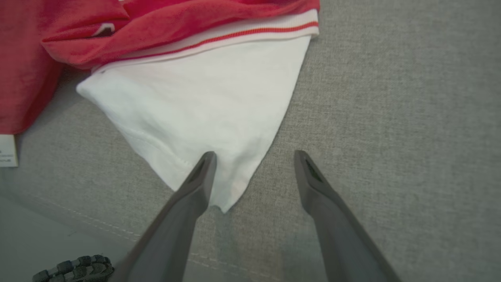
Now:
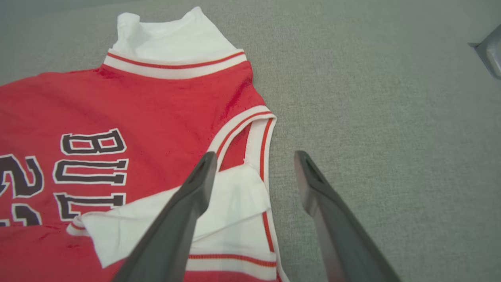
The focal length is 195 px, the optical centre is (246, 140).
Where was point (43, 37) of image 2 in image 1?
out of view
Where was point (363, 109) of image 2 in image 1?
out of view
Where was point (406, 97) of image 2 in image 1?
out of view
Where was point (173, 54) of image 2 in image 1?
out of view
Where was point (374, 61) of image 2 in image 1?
out of view
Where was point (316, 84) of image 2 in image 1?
out of view
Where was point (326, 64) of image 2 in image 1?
out of view
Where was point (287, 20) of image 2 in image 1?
out of view
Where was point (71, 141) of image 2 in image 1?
out of view
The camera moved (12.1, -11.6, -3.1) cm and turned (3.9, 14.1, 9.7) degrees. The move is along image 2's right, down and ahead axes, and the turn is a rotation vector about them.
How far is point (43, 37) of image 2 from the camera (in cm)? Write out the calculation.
Same point in image 1: out of view, so can't triangulate
Depth by eye ≈ 26.7 cm
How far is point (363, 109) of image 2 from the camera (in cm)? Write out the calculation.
Same point in image 1: out of view, so can't triangulate
Depth by eye ≈ 19.7 cm
